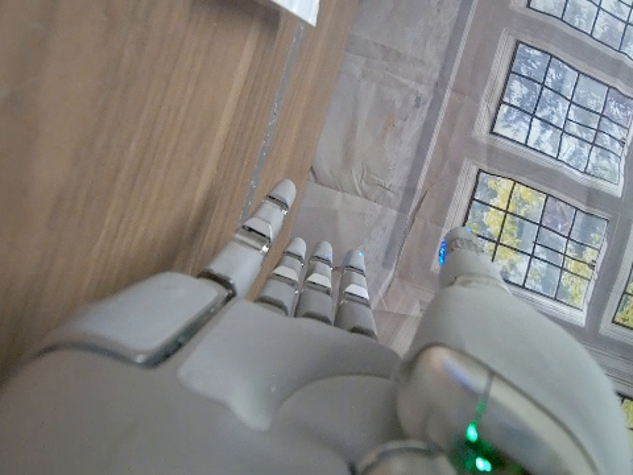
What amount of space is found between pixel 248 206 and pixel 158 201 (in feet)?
0.41

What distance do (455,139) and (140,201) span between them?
0.53m

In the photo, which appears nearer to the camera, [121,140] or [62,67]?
[62,67]

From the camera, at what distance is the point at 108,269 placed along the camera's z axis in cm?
12.9

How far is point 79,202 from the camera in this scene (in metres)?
0.11

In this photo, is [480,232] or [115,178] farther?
[480,232]

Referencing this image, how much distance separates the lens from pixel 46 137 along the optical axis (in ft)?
0.30

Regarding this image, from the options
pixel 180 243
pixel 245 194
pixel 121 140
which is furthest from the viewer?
pixel 245 194

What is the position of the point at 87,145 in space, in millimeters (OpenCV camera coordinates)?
(-74, -28, 105)

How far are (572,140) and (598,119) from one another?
63mm

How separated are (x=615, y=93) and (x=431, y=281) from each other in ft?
1.57

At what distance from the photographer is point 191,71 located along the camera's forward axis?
0.15 meters

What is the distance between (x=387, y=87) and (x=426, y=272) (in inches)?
12.59

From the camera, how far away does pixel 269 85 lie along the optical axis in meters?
0.24

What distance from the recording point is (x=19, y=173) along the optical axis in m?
0.09

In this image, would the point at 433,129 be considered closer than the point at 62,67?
No

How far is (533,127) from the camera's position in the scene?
507mm

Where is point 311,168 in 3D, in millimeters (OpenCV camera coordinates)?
(-5, -114, 535)

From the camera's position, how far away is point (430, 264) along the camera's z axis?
1.656ft

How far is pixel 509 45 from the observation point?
0.52 metres

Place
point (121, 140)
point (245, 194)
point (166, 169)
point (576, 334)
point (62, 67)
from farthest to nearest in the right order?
point (576, 334)
point (245, 194)
point (166, 169)
point (121, 140)
point (62, 67)

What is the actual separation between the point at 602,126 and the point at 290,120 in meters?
0.59

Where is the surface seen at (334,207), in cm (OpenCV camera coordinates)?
(3.5, -4.8, 52.5)
